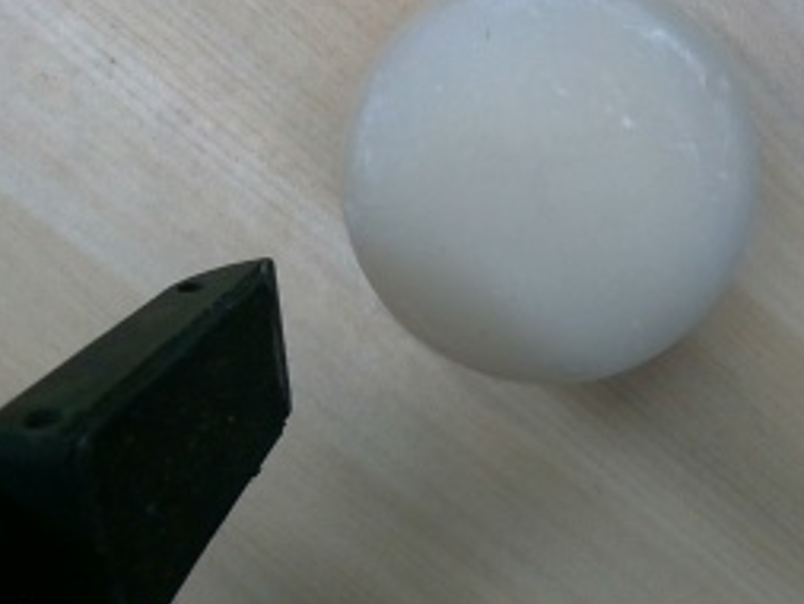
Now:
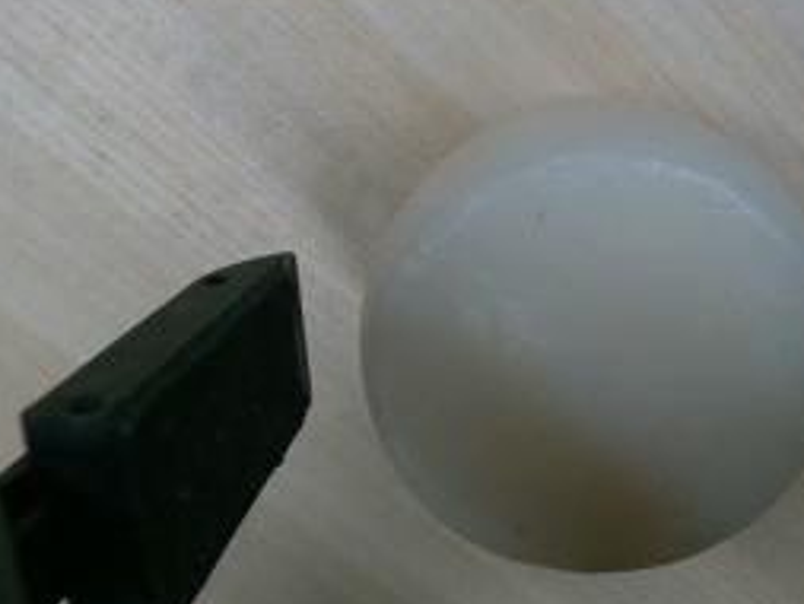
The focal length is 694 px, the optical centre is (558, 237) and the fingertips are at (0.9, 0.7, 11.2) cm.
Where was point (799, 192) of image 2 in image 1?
[725, 65]
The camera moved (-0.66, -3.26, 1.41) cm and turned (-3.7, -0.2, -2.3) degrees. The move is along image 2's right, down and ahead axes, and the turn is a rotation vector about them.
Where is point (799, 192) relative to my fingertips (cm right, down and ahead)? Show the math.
In image 1: (725, 65)
Lens distortion: small
With the camera's turn undone = (725, 65) rotated by (3.7, 0.2, 2.3) degrees = (738, 24)
Disparity in y = 24 − 192 = -168 px
Pixels from centre = 24 − 237 = -213 px
Depth = (focal length × move down − pixels from centre × move ahead) / disparity = (694 × (-3.26) − (-213) × 1.41) / (-168) = (-2262.44 − (-300.33)) / (-168) = -1962.11 / (-168) = 11.7 cm
Right of the camera = (x − centre x) × depth / focal length = (799 − 558) × 11.7 / 694 = 4.1 cm
Down from the camera = (y − centre y) × depth / focal length = (192 − 237) × 11.7 / 694 = -0.8 cm
Offset = (right, down, depth) − fingertips = (4.1, -0.8, 11.7) − (0.9, 0.7, 11.2) = (3.2, -1.5, 0.5) cm
Between the fingers? maybe
